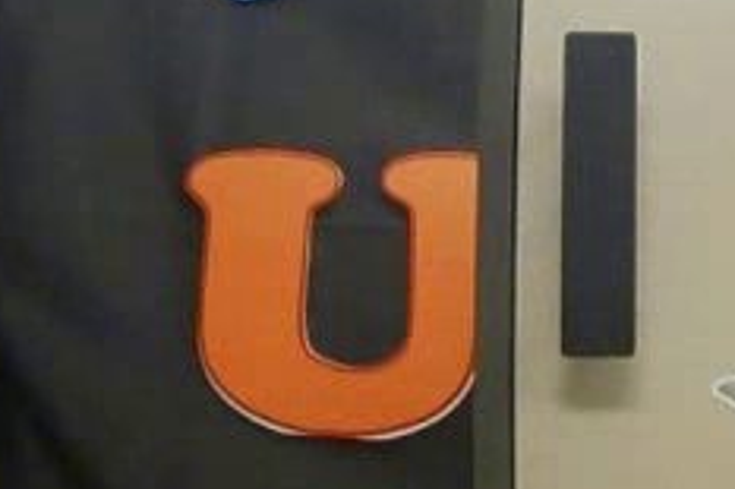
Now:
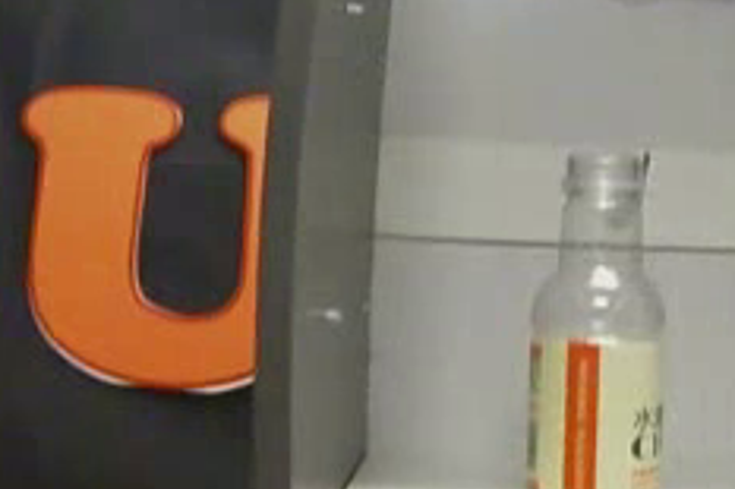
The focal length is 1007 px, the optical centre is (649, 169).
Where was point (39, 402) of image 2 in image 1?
[213, 454]
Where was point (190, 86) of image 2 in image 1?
[351, 147]
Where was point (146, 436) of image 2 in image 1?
[325, 485]
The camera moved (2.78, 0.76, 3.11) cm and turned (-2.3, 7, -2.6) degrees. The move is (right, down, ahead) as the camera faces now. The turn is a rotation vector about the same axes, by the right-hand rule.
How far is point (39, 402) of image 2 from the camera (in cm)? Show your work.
In image 1: (213, 454)
Lens distortion: too large to triangulate
Estimated depth ≈ 73.8 cm
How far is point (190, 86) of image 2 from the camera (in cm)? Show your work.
In image 1: (351, 147)
Lens distortion: too large to triangulate
Estimated depth ≈ 79.9 cm
